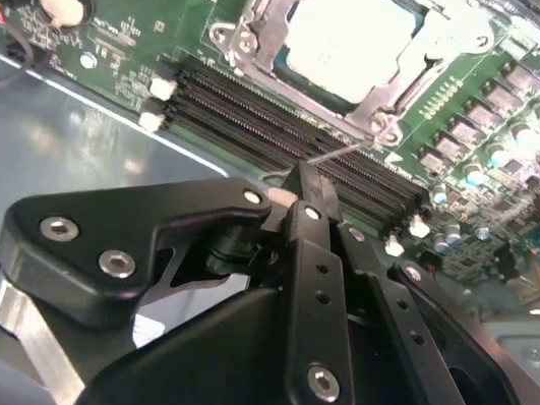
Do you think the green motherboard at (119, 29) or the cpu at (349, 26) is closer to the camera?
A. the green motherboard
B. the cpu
B. the cpu
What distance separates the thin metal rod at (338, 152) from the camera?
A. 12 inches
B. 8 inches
B. 8 inches
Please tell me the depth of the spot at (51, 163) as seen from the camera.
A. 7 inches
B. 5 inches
A. 7 inches
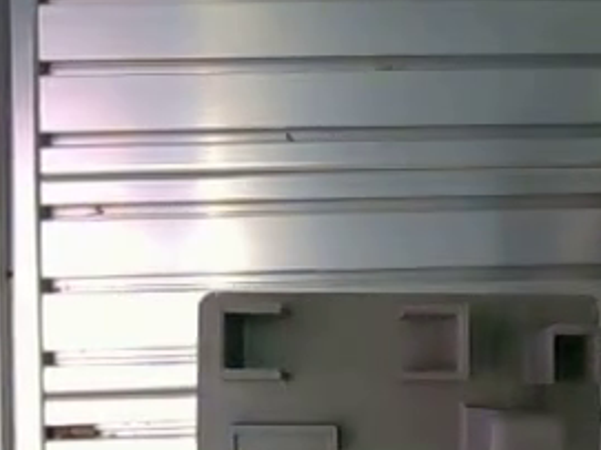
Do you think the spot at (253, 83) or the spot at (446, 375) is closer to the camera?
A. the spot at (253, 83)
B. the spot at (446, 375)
B. the spot at (446, 375)
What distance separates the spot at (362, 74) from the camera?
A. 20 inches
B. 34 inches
A. 20 inches
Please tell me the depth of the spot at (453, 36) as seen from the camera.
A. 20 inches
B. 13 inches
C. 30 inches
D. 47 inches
A. 20 inches
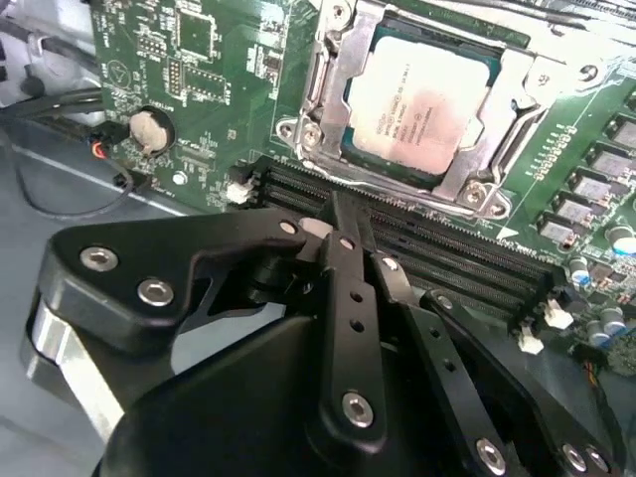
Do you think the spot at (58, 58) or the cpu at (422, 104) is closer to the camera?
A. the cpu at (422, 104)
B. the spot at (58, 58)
A. the cpu at (422, 104)
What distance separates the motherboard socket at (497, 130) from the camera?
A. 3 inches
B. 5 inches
B. 5 inches
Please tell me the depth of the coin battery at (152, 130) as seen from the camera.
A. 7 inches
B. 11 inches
A. 7 inches
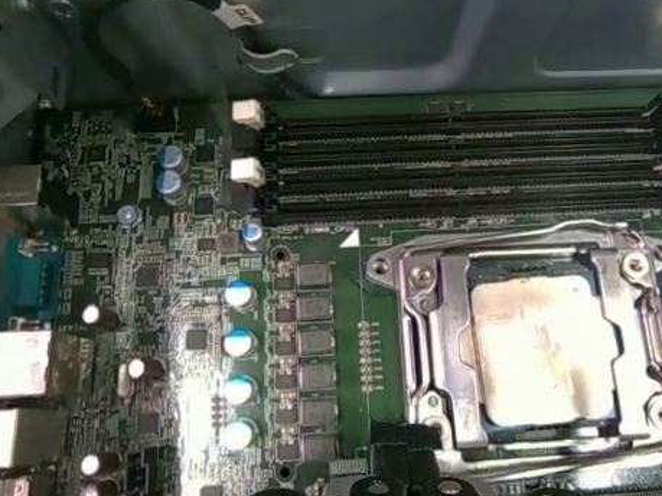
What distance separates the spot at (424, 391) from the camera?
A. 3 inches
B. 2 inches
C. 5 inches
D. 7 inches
D. 7 inches
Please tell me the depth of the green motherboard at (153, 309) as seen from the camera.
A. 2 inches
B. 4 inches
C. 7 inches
C. 7 inches
